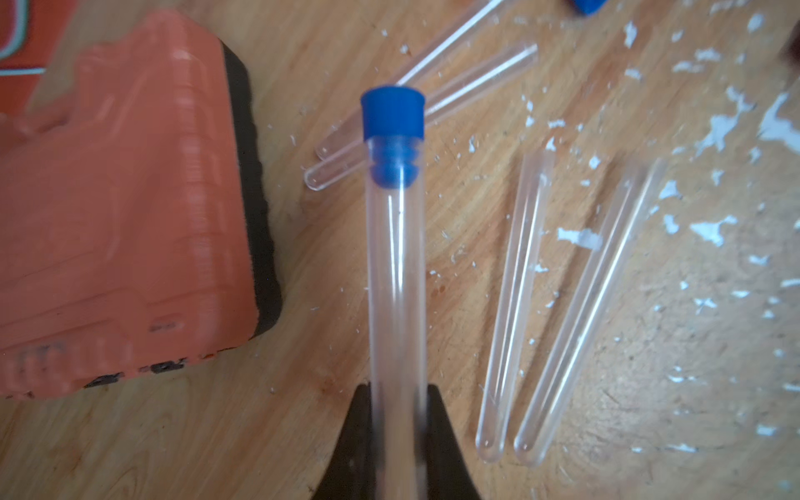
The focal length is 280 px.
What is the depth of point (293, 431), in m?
0.182
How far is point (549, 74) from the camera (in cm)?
15.4
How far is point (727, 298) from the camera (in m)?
0.127
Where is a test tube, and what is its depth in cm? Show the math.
Pixel: (637, 188)
Opposite edges: (523, 463), (646, 166)
Span in the image = √((646 - 523)² + (463 - 166)²) = 321 px
Physical span ≈ 15.4 cm
Depth = focal length · physical span / span in the image = 280 · 15.4 / 321 = 13.4 cm
